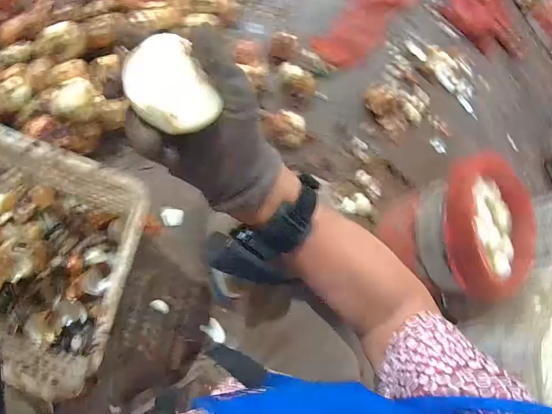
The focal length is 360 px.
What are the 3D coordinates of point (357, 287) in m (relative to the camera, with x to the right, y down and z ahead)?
(0.073, 0.072, 0.303)

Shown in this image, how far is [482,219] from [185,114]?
717mm

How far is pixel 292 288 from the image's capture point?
37.6cm

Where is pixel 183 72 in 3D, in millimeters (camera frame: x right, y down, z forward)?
(-57, -85, 207)

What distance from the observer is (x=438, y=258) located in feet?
2.372

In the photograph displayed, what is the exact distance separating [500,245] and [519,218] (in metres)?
0.135

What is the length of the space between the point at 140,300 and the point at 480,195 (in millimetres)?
777

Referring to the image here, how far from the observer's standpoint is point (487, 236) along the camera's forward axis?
0.695 meters

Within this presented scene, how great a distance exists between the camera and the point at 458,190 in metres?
0.656

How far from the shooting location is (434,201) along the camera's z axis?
0.762 meters

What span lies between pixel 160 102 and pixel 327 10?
1078 mm

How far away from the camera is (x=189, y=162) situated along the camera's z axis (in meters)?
0.263

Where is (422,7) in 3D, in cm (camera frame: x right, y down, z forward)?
(68.2, -84.5, 128.6)

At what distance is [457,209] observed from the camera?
64.3 centimetres

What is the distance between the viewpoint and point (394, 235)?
0.817 metres

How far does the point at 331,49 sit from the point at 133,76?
0.956 metres

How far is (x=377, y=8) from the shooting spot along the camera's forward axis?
1170mm
